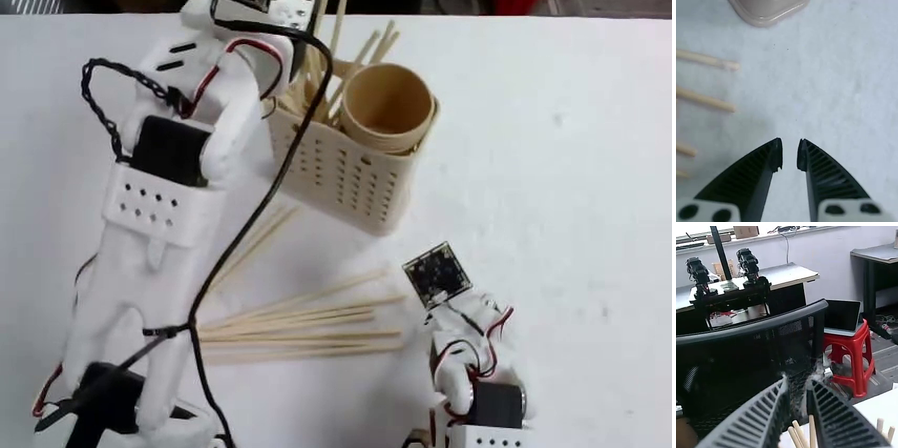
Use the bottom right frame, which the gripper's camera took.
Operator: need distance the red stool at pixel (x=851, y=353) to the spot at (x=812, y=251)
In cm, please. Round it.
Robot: About 102 cm.
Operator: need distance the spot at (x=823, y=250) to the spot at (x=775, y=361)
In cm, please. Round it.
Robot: About 162 cm.
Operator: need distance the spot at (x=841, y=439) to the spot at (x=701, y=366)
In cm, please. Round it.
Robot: About 51 cm.
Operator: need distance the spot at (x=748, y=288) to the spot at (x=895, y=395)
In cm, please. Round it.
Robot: About 79 cm.
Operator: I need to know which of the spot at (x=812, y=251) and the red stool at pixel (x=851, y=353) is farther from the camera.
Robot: The spot at (x=812, y=251).
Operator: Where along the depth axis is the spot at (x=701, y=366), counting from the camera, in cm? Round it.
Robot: About 55 cm.
